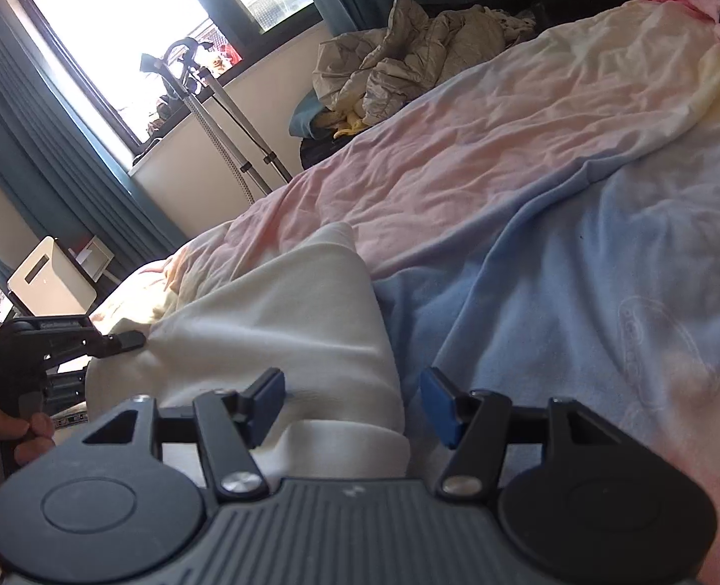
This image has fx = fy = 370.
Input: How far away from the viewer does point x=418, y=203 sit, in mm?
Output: 327 millimeters
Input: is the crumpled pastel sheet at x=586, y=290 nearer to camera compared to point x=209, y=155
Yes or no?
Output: yes
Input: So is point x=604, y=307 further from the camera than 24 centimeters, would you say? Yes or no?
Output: no
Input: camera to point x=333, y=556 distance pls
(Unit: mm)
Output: 42 millimeters
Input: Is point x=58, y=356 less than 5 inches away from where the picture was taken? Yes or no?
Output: no
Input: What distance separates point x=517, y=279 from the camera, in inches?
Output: 8 inches
